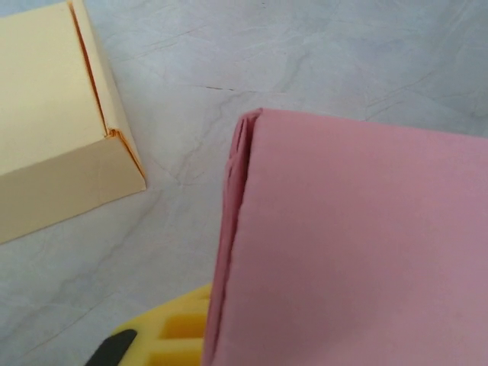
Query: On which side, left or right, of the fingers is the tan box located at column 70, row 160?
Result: Left, judging by the image.
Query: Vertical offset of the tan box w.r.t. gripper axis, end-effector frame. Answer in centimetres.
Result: Move 2.8 cm up.
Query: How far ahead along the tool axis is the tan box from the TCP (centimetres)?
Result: Close to 4.6 cm.
